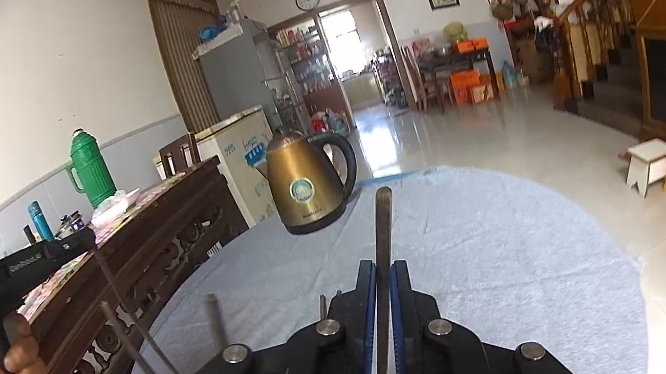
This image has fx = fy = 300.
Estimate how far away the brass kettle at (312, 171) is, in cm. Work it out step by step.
Physical size ≈ 21.0 cm
Edge pixels: (271, 191), (353, 152)
Size in the image = √((353 − 271)² + (191 − 152)²) = 91 px
Distance from the camera = focal length × physical size ÷ size in the image = 300 × 21.0 ÷ 91 = 69.2 cm
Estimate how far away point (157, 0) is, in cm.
181.6
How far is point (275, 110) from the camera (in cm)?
277.5
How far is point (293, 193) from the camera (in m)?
0.626
